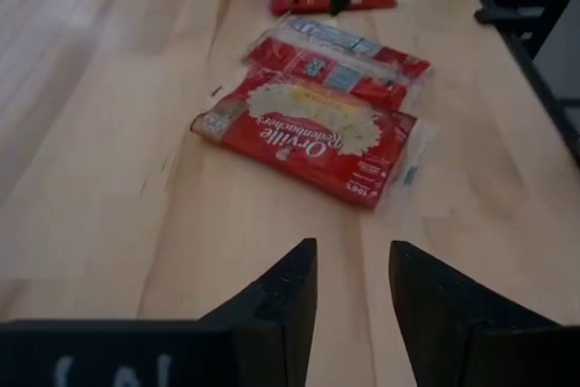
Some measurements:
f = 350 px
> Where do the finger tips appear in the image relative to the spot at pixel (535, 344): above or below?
Above.
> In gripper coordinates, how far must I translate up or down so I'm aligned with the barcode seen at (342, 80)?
Up by 48mm.
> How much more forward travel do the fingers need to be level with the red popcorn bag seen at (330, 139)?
Roughly 173mm.
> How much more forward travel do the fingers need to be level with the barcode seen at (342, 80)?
Roughly 237mm.
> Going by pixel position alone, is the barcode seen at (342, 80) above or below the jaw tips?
Above.
